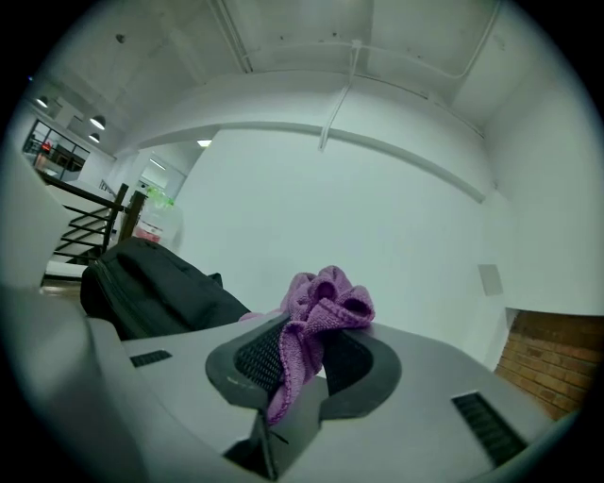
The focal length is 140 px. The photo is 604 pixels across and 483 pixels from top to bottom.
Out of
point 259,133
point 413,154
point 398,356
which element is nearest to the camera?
point 398,356

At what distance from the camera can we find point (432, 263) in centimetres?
60.0

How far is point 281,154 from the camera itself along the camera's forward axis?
2.745 feet

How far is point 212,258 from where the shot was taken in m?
0.76

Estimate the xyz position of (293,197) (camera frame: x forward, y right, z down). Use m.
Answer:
(0.764, -0.057, -0.248)

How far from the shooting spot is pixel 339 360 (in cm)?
7.9

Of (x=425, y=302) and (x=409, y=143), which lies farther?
(x=409, y=143)

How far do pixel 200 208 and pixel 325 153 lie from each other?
3.002ft

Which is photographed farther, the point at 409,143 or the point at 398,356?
the point at 409,143

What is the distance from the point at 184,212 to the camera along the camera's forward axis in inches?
34.19

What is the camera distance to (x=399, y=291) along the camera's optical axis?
0.60 meters

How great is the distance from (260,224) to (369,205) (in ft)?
1.98

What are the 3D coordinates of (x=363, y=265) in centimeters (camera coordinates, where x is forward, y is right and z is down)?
(65.2, 28.9, 11.3)

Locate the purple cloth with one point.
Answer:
(321, 297)

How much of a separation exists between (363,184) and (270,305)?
824mm

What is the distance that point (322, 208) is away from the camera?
2.403 ft

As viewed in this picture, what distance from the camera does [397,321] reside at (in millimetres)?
576

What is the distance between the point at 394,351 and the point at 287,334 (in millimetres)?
70
